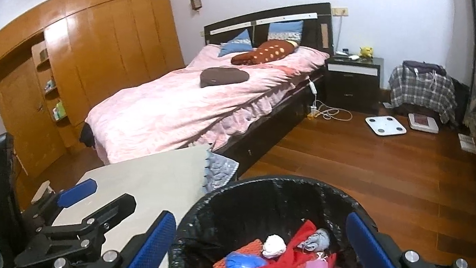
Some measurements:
check: width of the white paper wad at column 273, row 245 < 9.5 cm? (Y/N) Answer: Y
Work out how far the grey ball at column 317, row 238 is from the camera's viewpoint. Give it in cm. Answer: 40.4 cm
